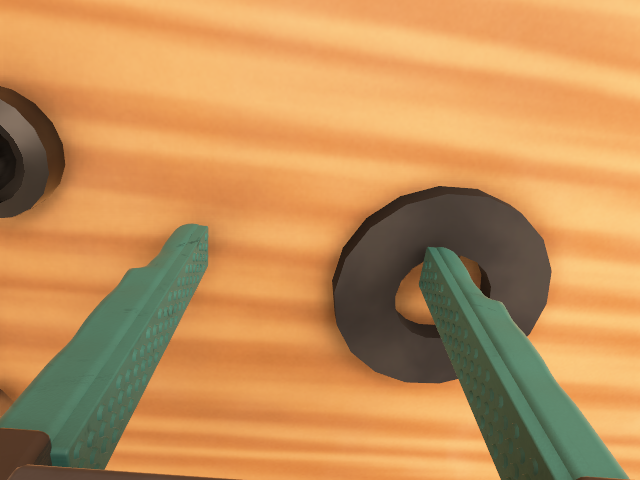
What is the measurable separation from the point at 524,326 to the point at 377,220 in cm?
8.3

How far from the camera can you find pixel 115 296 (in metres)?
0.112

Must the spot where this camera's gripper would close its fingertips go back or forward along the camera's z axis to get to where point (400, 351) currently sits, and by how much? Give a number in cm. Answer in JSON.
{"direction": "forward", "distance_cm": 2.3}

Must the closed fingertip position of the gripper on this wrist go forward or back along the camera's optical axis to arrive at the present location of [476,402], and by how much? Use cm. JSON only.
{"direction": "back", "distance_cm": 5.9}

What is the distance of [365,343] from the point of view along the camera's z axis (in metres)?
0.188

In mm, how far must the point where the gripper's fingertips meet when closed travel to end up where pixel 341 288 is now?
19

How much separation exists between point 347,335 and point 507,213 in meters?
0.080

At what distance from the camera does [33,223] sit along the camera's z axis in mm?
168

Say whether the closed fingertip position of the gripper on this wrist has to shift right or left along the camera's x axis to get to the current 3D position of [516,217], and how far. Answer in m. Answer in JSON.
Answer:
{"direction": "right", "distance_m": 0.076}

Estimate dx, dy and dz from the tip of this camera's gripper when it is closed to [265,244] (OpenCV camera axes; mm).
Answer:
(-21, -4, 10)

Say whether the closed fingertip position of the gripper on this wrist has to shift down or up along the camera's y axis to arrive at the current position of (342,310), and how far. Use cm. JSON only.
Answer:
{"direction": "down", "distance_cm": 2.3}

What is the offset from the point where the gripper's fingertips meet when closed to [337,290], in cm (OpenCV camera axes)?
(0.8, 1.4, 0.9)

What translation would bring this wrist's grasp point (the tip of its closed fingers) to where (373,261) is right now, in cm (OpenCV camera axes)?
(2.2, 0.2, 0.5)

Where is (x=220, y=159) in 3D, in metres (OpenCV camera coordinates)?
(-0.037, -0.030, 0.163)

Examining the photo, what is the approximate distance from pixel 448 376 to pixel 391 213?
0.277 ft

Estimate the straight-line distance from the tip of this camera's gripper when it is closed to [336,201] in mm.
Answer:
23

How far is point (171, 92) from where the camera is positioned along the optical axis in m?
0.152

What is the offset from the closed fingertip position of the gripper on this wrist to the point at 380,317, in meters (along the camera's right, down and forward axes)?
(0.026, 0.026, 0.015)

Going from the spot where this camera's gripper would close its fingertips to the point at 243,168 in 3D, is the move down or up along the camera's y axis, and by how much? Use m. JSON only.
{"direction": "up", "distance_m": 0.033}

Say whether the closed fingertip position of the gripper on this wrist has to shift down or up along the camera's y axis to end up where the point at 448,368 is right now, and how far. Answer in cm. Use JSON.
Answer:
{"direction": "down", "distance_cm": 5.1}
